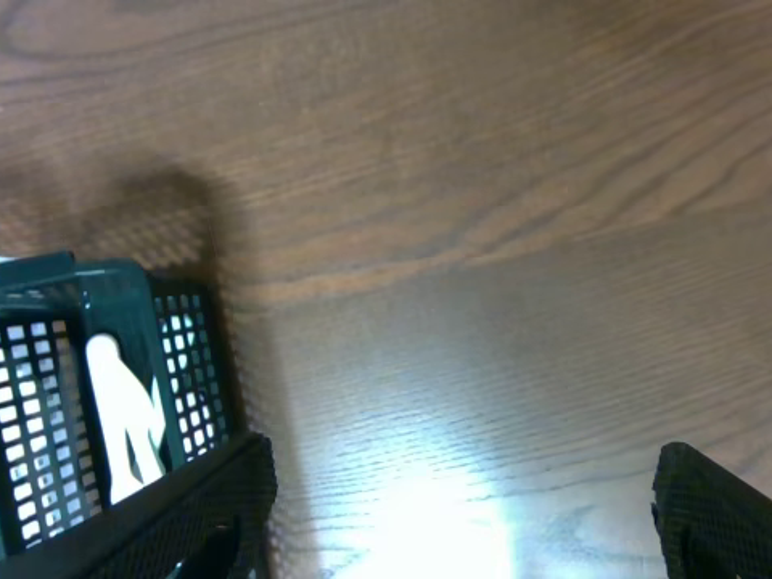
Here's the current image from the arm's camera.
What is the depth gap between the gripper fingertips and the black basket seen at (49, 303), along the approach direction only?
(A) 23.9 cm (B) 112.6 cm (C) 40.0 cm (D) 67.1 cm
(A)
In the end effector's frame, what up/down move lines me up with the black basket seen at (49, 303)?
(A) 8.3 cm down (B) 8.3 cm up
(A)
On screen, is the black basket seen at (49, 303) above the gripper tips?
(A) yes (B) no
(A)
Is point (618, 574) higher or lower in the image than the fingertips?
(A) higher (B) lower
(B)
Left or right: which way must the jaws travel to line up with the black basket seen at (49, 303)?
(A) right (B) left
(B)
